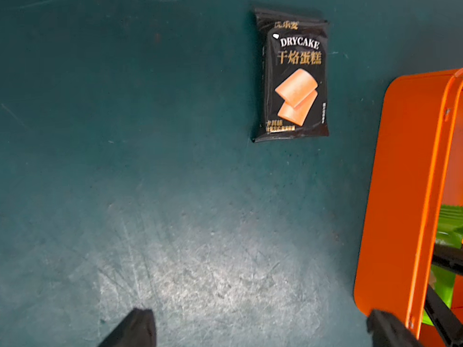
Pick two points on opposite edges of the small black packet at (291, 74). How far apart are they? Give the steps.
True size ≈ 4.1 cm
Edge pixels: (262, 74), (325, 74)
Size in the image = 325 - 262 = 63 px
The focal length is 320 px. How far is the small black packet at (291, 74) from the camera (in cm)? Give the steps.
Depth = focal length × true size / size in the image = 320 × 4.1 / 63 = 20.8 cm
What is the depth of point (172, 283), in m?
0.195
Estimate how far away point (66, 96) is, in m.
0.165
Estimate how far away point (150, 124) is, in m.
0.181
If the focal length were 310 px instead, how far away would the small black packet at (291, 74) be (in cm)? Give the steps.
Depth = focal length × true size / size in the image = 310 × 4.1 / 63 = 20.2 cm
